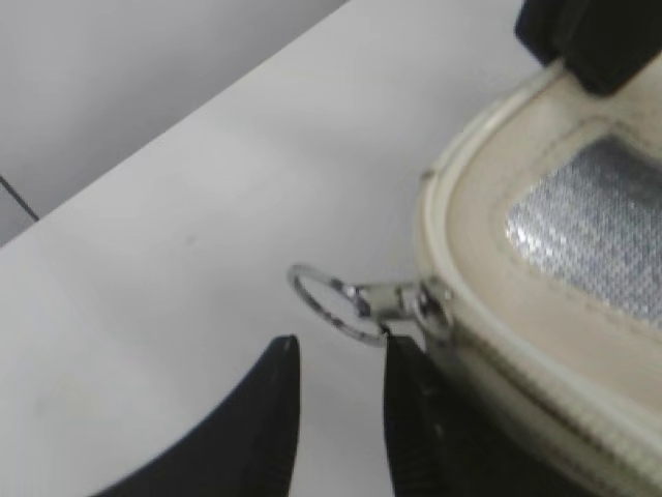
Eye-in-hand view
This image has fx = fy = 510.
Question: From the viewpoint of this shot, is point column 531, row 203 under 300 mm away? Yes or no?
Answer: yes

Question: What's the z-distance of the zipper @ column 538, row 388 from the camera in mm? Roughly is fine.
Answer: 82

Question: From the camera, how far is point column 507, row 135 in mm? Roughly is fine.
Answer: 121

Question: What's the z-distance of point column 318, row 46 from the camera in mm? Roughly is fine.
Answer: 424

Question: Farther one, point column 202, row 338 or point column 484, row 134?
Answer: point column 202, row 338

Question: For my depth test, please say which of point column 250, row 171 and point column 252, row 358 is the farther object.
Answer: point column 250, row 171

